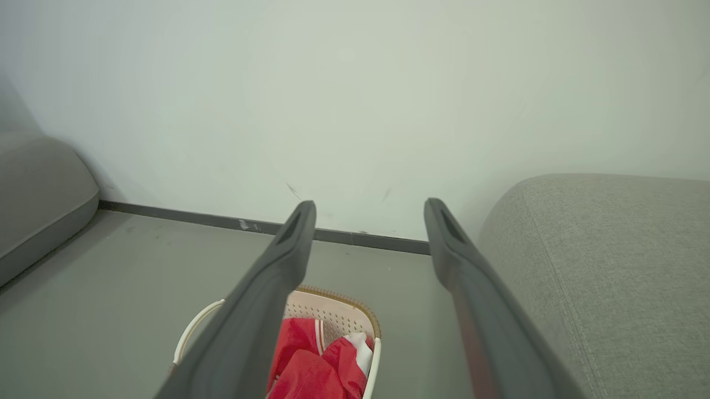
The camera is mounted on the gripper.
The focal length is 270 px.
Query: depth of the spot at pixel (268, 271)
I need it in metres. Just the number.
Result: 0.076
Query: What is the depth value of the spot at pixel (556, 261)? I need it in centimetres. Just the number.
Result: 28.1
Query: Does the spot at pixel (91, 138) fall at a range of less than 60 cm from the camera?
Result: No
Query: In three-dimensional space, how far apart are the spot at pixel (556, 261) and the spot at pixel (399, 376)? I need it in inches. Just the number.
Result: 14.2
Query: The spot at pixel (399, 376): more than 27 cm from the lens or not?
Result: Yes
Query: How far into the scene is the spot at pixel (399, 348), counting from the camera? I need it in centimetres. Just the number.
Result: 53.4
